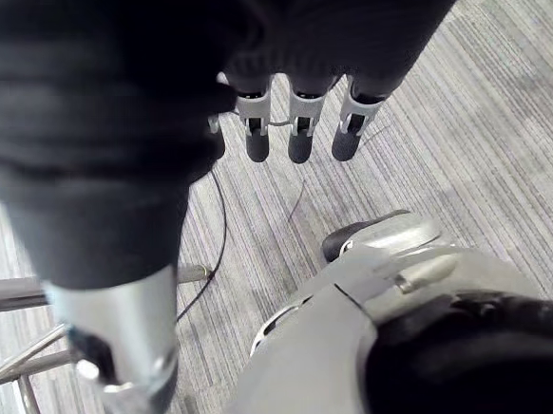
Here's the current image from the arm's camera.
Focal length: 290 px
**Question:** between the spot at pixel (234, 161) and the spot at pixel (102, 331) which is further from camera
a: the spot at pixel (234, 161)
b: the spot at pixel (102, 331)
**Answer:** a

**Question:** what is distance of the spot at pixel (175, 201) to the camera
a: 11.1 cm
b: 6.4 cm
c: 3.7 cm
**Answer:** b

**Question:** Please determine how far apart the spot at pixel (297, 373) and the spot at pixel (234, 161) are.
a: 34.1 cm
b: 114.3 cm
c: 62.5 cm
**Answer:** c

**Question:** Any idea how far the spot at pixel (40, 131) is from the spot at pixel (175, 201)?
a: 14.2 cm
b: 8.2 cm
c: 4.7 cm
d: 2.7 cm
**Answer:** d

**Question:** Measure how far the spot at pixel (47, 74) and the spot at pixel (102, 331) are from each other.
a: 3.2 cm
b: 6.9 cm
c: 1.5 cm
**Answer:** b

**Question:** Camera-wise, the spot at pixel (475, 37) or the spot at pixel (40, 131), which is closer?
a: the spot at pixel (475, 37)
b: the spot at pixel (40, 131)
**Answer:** b

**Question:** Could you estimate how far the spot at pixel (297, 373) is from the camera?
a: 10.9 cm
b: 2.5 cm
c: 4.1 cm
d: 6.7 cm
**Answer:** a

